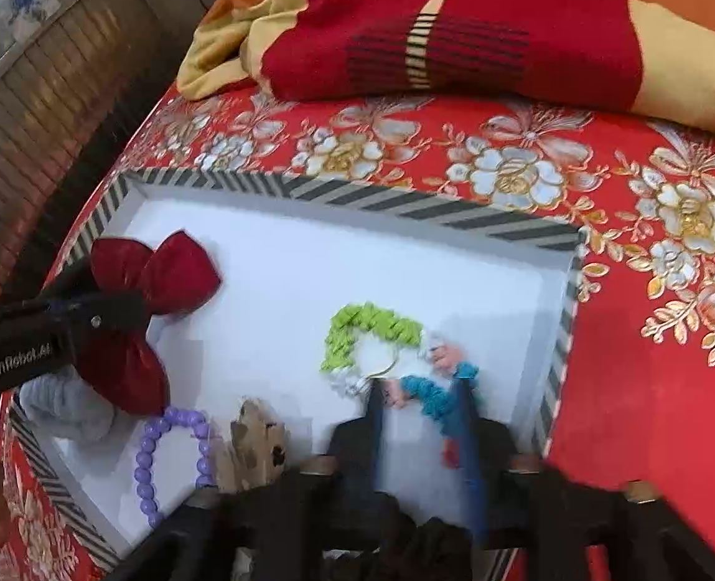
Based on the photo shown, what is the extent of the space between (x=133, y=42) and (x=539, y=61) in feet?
1.876

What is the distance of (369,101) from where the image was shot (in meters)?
0.256

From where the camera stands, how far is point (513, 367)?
0.483 feet

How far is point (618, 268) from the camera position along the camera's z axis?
15.1 cm

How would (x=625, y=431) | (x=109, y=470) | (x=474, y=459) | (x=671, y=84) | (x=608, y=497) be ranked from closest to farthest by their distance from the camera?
(x=608, y=497)
(x=474, y=459)
(x=625, y=431)
(x=671, y=84)
(x=109, y=470)

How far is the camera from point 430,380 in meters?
0.153

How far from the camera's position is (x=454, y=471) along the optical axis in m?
0.136

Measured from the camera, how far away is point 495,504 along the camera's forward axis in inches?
2.67

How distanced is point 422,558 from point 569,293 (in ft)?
0.359

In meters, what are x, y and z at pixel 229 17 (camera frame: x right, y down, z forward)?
(-0.146, -0.283, 0.313)

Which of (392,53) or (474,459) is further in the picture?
(392,53)

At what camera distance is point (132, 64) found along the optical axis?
438mm

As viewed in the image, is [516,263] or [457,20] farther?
[457,20]

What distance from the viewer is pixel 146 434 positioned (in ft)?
0.593

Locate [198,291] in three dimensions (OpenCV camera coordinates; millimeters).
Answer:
(-92, 0, 209)

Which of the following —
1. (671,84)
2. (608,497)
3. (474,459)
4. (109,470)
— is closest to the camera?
(608,497)

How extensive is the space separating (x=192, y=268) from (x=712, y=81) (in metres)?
0.336

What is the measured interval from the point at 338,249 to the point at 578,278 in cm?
12.1

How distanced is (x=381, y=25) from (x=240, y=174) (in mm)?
143

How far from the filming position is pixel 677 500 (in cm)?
9.8

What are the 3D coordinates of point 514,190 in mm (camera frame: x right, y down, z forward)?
(82, -54, 187)

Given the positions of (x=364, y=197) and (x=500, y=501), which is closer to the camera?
(x=500, y=501)

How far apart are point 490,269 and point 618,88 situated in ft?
0.475
